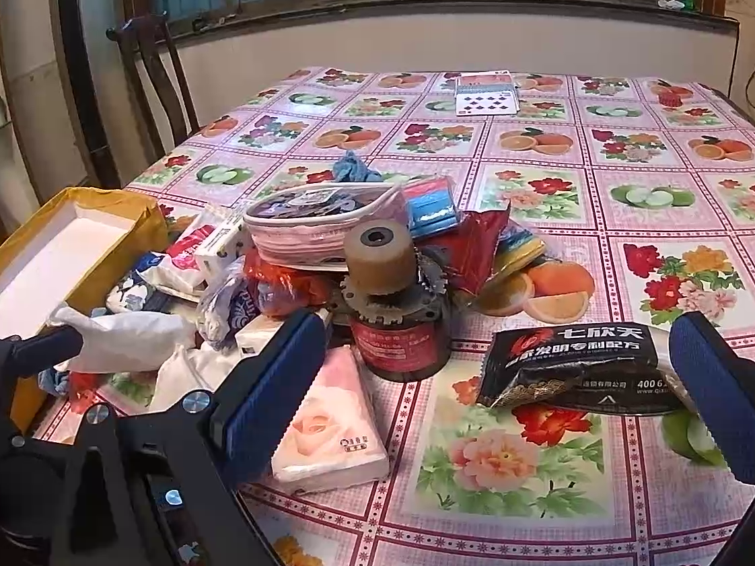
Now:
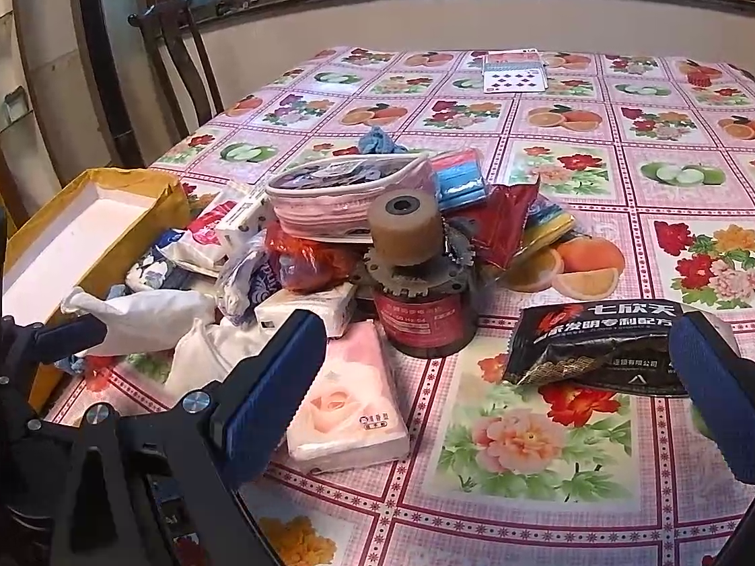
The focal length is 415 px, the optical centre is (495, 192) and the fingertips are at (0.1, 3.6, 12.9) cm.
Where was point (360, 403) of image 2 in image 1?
[340, 426]
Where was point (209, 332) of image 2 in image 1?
[191, 357]
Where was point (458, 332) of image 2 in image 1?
[432, 357]
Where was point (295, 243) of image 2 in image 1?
[273, 270]
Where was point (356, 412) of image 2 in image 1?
[337, 435]
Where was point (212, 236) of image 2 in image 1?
[191, 261]
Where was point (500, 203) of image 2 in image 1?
[471, 230]
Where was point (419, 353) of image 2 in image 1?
[395, 377]
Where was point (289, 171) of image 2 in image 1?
[266, 199]
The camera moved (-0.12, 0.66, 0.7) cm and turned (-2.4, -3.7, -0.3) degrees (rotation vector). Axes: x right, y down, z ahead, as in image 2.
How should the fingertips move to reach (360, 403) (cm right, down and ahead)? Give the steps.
Match in image 1: (340, 426)
Lens distortion: too large to triangulate
Estimated depth ≈ 16.4 cm
Right of the camera ≈ -6.1 cm
Down from the camera ≈ 9.6 cm
From the fingertips = (right, down, depth) - fingertips = (-6.1, 9.6, 16.4) - (0.1, 3.6, 12.9) = (-6.2, 6.0, 3.5) cm
Would the fingertips close on that exact spot? no
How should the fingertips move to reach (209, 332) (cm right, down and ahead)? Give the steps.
Match in image 1: (191, 357)
Lens distortion: too large to triangulate
Estimated depth ≈ 19.0 cm
Right of the camera ≈ -16.7 cm
Down from the camera ≈ 8.2 cm
From the fingertips = (right, down, depth) - fingertips = (-16.7, 8.2, 19.0) - (0.1, 3.6, 12.9) = (-16.8, 4.6, 6.1) cm
Would the fingertips close on that exact spot? no
